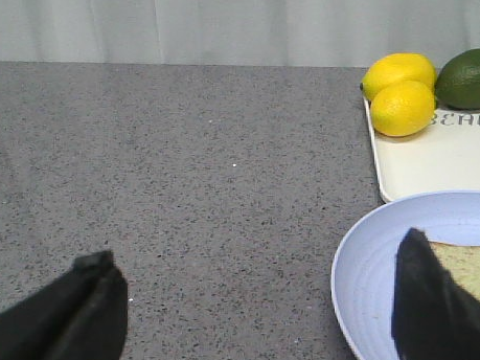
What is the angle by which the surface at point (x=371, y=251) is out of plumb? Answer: 44 degrees
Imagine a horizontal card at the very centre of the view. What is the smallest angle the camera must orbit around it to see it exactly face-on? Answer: 57 degrees
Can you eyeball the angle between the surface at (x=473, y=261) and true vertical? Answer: 84 degrees
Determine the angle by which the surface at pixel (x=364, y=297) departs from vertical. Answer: 61 degrees
